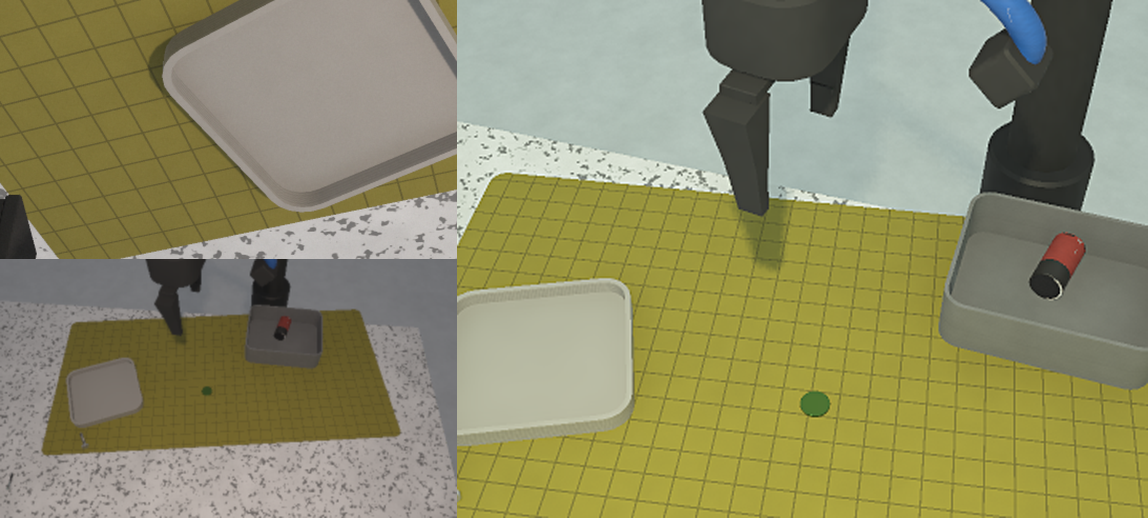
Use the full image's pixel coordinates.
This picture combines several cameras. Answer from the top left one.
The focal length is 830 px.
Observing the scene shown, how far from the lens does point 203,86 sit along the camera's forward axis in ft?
1.36

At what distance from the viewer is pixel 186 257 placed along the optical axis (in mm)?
521

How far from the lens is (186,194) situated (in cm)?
47.7

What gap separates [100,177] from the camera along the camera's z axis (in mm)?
467

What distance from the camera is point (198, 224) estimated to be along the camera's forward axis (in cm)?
49.5

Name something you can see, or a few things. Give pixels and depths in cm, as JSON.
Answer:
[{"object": "tray", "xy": [332, 78], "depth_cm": 41.0}]

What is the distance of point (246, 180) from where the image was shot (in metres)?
0.47

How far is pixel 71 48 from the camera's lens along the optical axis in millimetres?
401

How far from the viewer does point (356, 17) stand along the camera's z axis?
1.258ft
